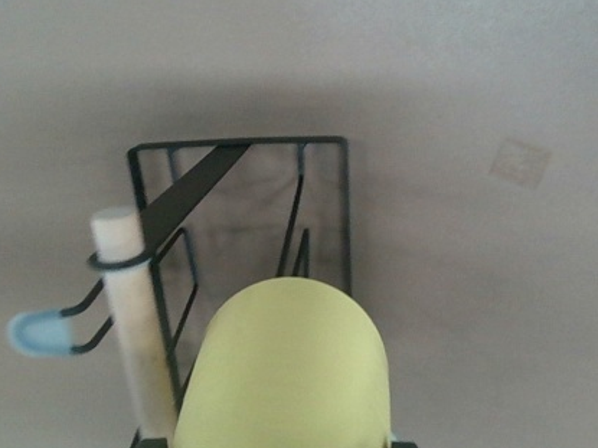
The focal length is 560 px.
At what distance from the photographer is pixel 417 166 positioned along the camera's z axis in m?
0.326

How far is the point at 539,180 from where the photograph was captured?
0.319m

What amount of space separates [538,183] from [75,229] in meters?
0.289

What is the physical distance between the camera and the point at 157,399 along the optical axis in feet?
0.631

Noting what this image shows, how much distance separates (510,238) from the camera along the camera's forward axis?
0.333 m

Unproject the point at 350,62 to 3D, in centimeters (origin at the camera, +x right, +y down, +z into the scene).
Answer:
(2.9, -8.8, 31.2)

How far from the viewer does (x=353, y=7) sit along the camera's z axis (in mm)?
302

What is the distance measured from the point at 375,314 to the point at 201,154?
15.0 cm

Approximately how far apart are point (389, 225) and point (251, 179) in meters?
0.088

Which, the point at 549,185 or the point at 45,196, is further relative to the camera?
the point at 45,196

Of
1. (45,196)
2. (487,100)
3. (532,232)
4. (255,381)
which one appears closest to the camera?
(255,381)

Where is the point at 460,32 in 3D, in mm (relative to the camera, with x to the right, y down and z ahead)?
(86, -101, 299)

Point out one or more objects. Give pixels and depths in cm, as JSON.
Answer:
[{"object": "holder", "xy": [346, 205], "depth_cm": 33.8}, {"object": "yellow cup", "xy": [280, 422], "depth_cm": 13.1}]

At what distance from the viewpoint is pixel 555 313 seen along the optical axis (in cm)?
34.6

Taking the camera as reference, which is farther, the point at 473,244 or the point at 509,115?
the point at 473,244

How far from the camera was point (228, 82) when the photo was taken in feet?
1.062

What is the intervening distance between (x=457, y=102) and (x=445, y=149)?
0.026 m

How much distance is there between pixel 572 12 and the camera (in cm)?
28.9
